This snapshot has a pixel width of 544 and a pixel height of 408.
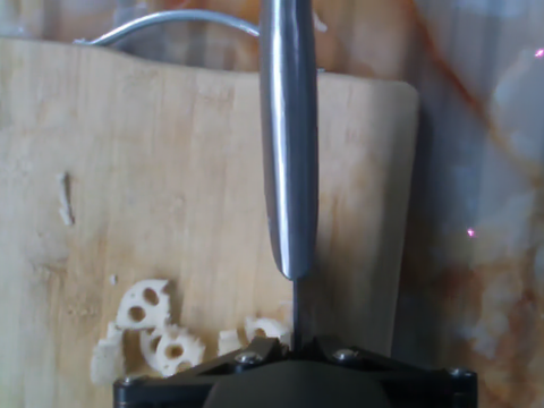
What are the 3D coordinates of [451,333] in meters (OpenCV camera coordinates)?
(0.103, 0.075, 0.289)

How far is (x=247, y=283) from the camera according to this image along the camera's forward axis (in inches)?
10.85

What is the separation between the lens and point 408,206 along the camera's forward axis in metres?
0.283

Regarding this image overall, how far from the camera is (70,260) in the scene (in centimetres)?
28.2

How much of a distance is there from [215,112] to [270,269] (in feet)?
0.286

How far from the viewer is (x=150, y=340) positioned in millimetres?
277

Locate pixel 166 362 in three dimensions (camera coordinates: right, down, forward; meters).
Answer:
(-0.054, 0.081, 0.269)

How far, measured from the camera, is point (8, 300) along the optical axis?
287 millimetres

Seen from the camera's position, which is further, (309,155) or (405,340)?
(405,340)

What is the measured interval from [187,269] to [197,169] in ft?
0.176

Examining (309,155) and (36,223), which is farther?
(36,223)

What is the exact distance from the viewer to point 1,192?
0.922 feet

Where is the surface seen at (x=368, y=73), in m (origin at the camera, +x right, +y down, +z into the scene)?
(0.053, -0.072, 0.277)

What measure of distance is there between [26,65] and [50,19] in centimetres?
3.2

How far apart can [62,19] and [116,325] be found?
168 mm

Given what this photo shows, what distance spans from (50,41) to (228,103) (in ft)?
0.318

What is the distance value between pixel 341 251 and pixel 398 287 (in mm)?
46

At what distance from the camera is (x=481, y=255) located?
0.284m

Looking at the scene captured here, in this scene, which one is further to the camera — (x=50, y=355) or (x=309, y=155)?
(x=50, y=355)

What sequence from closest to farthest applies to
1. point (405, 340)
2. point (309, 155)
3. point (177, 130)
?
point (309, 155), point (177, 130), point (405, 340)

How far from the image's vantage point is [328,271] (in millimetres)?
271

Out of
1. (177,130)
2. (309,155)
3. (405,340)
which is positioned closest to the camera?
(309,155)

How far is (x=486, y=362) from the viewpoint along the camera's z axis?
290 mm
